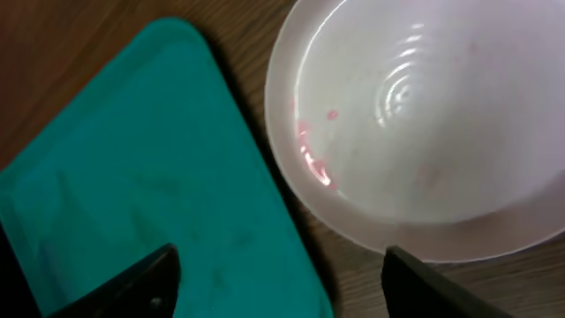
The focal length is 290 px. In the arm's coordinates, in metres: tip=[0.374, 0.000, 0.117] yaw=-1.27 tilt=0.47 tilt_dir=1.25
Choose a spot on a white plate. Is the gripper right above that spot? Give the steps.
White plate: pixel (424, 115)
Going straight down, the gripper lands at: (344, 182)
Offset right in the picture ≈ 0.048 m
Offset up in the picture ≈ 0.048 m
Picture right, in the arm's axes = (cos(yaw), sin(yaw)) = (cos(-1.27), sin(-1.27)) = (0.296, -0.955)
Picture up, in the arm's axes = (-sin(yaw), cos(yaw)) = (0.955, 0.296)
Move = offset right × picture right + offset up × picture up = 0.048 × (0.296, -0.955) + 0.048 × (0.955, 0.296) = (0.060, -0.032) m
New position = tip + move = (0.374, 0.000) + (0.060, -0.032) = (0.434, -0.032) m
Distance to move = √(0.060² + (-0.032)²) = 0.068 m
Lined up (within 0.02 m)? 0.068 ≥ 0.02, so no
